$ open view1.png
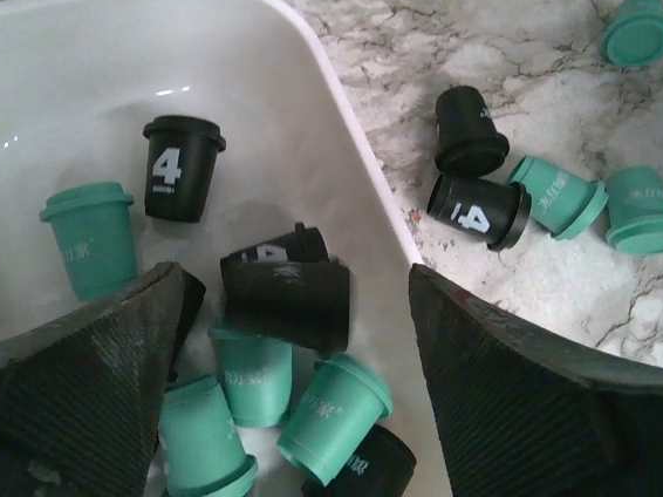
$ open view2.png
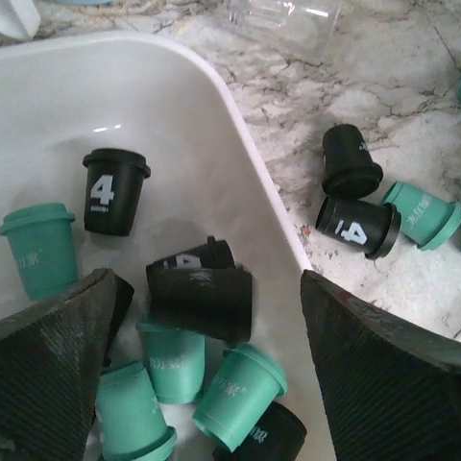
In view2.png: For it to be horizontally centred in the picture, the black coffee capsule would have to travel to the left.
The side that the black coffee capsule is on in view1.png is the right.
